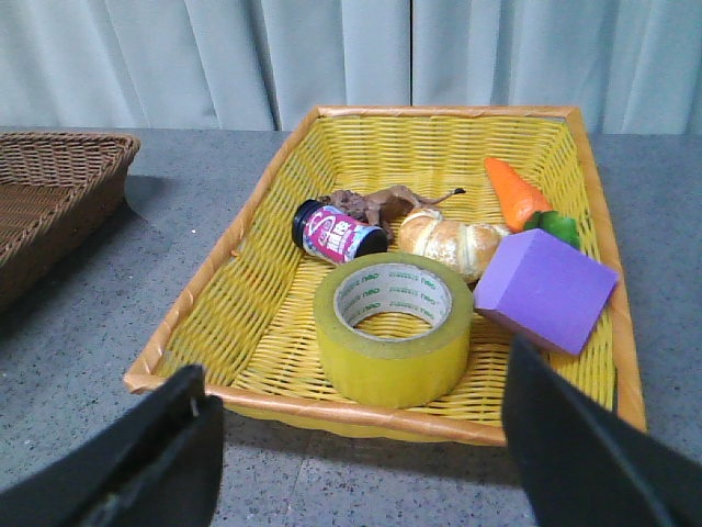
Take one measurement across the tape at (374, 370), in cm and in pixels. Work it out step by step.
Physical size ~ 9.9 cm
Edge pixels: (316, 330), (468, 330)
Size in pixels = 468 - 316 = 152 px
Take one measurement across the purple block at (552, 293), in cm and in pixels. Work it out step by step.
Physical size ~ 7.7 cm
Edge pixels: (492, 261), (597, 318)
Size in pixels = sqrt((597 - 492)**2 + (318 - 261)**2) = 119 px
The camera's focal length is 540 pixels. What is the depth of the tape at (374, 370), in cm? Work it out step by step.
Depth = focal length * physical size / size in pixels = 540 * 9.9 / 152 = 35.2 cm
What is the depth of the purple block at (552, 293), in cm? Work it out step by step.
Depth = focal length * physical size / size in pixels = 540 * 7.7 / 119 = 34.9 cm
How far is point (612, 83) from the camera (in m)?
0.654
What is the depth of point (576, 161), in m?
0.481
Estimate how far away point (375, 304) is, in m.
0.428
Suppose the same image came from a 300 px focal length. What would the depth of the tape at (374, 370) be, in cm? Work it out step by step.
Depth = focal length * physical size / size in pixels = 300 * 9.9 / 152 = 19.5 cm
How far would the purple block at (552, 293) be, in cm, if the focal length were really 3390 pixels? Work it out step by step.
Depth = focal length * physical size / size in pixels = 3390 * 7.7 / 119 = 219.4 cm
